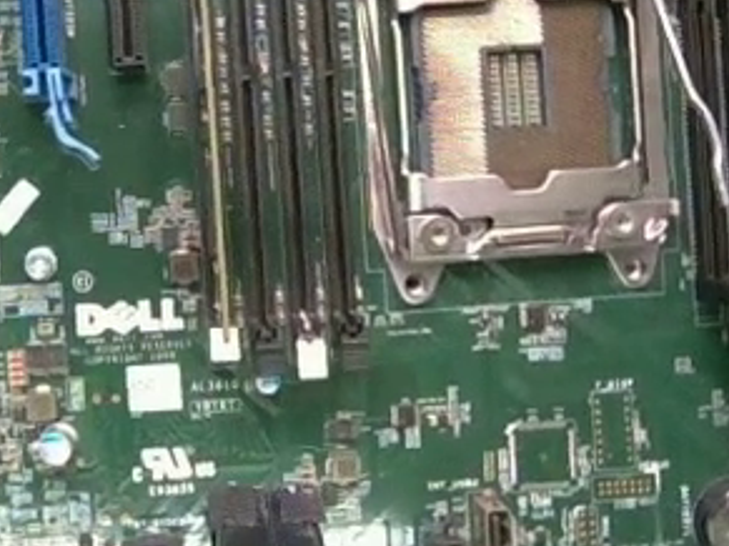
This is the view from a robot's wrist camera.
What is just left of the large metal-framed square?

a row of long memory slots

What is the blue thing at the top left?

a plastic slot with a latch

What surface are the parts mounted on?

They are mounted on a green computer motherboard.

Tell me the distance between the camera and the spot at pixel x=304, y=63.

24.3 cm

From this vantage point, how far off is the empty CPU socket at x=524, y=86?

25.3 cm

Find the distance between the spot at pixel x=537, y=269 and the camera.

25.8 cm

From this vantage point, how far off is the spot at pixel x=379, y=356?

25.2 cm

